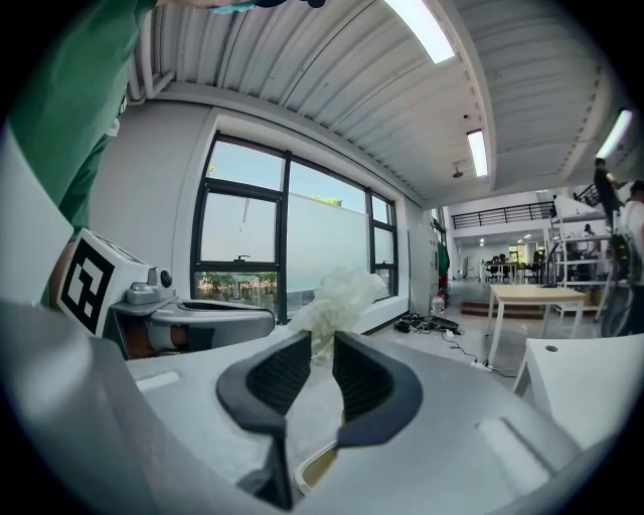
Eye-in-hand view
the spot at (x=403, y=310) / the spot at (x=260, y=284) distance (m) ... 2.75
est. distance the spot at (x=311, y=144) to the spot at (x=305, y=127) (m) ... 0.23
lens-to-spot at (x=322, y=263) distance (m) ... 2.11
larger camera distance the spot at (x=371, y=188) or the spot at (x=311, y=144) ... spot at (x=371, y=188)
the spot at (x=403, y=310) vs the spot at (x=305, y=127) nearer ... spot at (x=305, y=127)
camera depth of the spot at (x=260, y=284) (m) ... 1.61
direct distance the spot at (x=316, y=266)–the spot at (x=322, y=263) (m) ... 0.11
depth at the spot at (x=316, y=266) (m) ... 2.04
